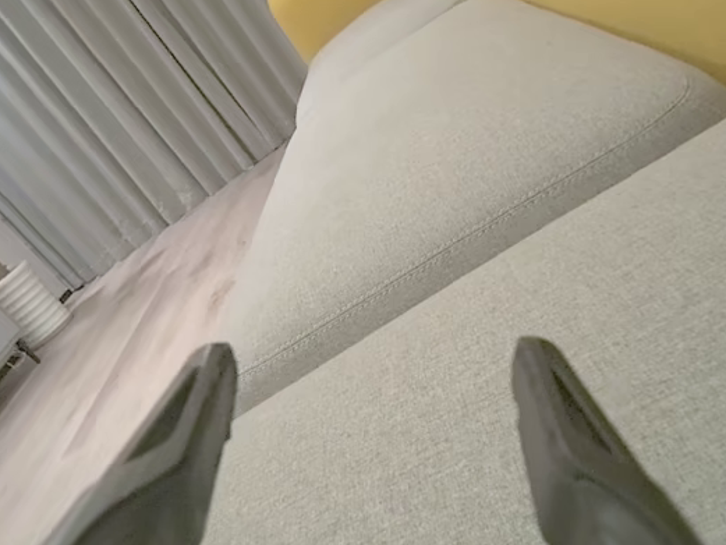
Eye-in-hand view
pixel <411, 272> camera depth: 23.8 in
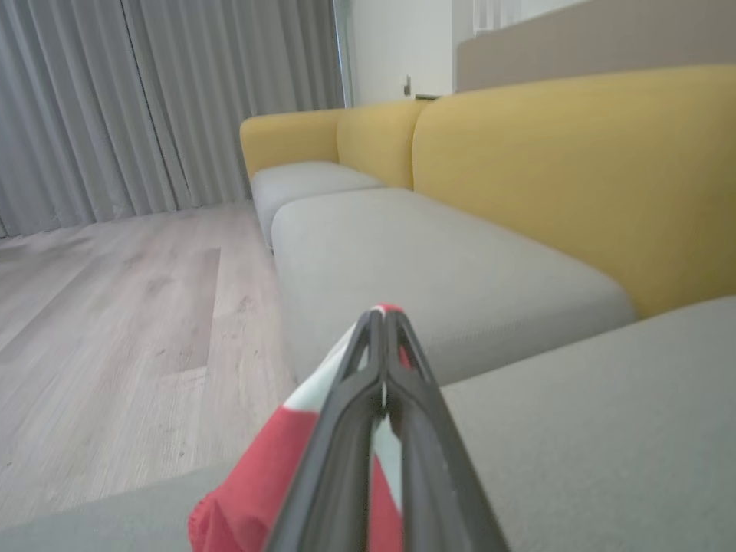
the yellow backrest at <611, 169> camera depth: 27.3 in
